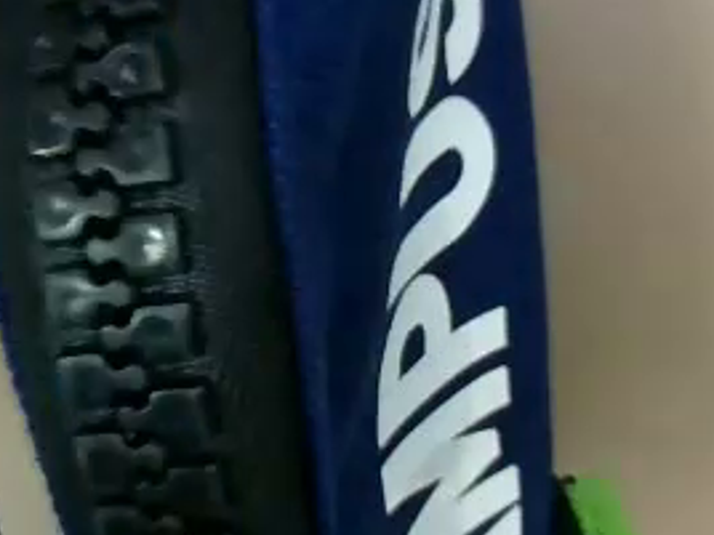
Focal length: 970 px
Question: distance camera the spot at column 659, row 131
A rough figure will do.
Answer: 159 millimetres

Question: How far from the spot at column 584, row 89 is the spot at column 691, row 190? A rough figure will do.
Answer: 26 millimetres

Question: Between the spot at column 659, row 131 and the spot at column 627, row 214, what's the distance? A rough figure will do.
Answer: 16 millimetres

